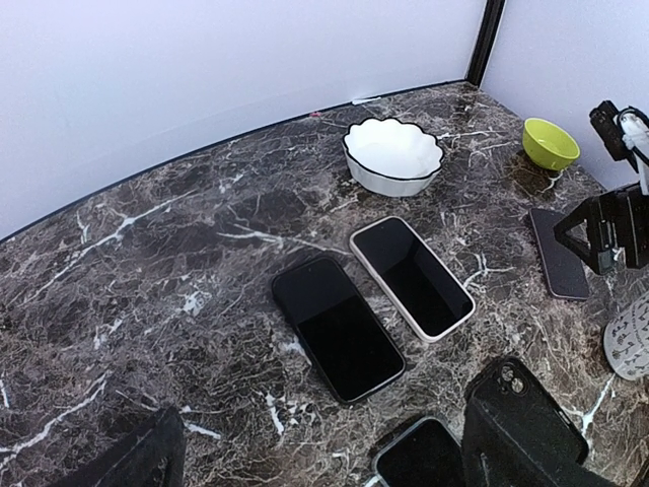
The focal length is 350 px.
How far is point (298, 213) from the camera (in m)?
0.427
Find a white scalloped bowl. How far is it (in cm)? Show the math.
Location: (392, 157)
Edge pixels: (343, 144), (438, 170)
Size in the image = sqrt((438 - 343)^2 + (170 - 144)^2) = 98 px
Physical size ≈ 13.1 cm
Depth = focal length * physical size / size in the image = 350 * 13.1 / 98 = 46.8 cm
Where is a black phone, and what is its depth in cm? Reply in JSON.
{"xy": [564, 273], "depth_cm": 37.1}
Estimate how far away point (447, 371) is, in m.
0.308
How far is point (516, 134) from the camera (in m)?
0.574
